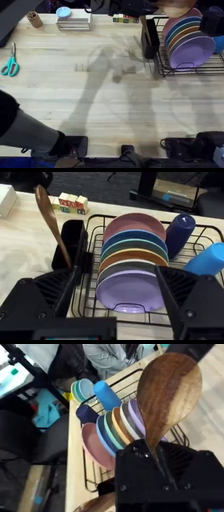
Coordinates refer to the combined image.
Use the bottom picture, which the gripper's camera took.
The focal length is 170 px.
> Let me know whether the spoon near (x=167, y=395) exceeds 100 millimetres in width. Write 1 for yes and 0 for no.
0
